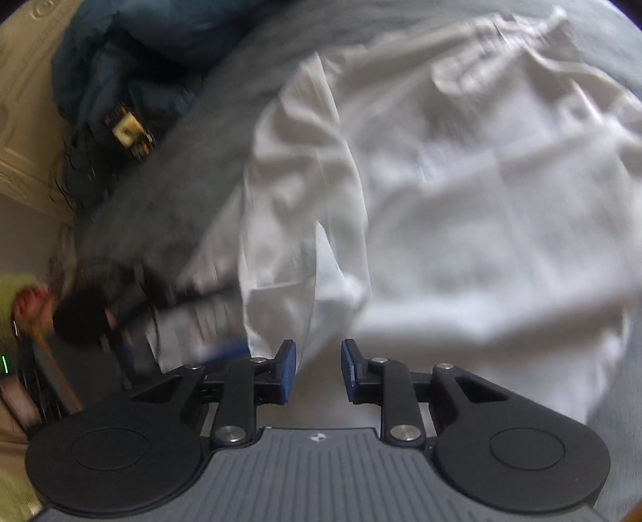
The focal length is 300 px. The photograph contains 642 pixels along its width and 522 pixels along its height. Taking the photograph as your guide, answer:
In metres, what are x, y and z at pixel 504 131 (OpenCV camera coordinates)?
(0.142, -0.113, 0.182)

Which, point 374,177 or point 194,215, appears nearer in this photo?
point 374,177

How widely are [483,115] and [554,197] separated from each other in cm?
9.8

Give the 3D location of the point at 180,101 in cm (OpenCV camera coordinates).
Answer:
(-30.2, -37.1, 50.5)

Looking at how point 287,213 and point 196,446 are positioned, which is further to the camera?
point 287,213

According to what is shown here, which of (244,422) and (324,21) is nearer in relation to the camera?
(244,422)

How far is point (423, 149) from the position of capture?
0.704ft

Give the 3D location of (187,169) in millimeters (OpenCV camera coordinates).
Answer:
(-208, -164, 405)

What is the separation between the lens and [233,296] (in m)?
0.266

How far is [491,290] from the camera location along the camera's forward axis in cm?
15.8

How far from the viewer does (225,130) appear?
15.17 inches

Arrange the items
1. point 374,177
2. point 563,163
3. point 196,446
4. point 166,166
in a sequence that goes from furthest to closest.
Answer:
1. point 166,166
2. point 374,177
3. point 563,163
4. point 196,446

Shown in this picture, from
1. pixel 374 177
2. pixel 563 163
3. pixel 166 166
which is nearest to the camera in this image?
pixel 563 163

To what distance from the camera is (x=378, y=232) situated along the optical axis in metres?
0.211

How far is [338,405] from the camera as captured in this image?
0.648ft

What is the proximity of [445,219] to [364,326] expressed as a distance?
90 millimetres

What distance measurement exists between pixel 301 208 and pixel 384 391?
0.613 feet

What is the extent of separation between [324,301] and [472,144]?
16.6 cm

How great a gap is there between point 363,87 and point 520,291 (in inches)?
10.03

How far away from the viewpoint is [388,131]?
23.7 cm

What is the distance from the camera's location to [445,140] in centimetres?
20.7

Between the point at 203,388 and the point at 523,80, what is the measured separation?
0.318 m

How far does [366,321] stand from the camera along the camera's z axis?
0.193 metres
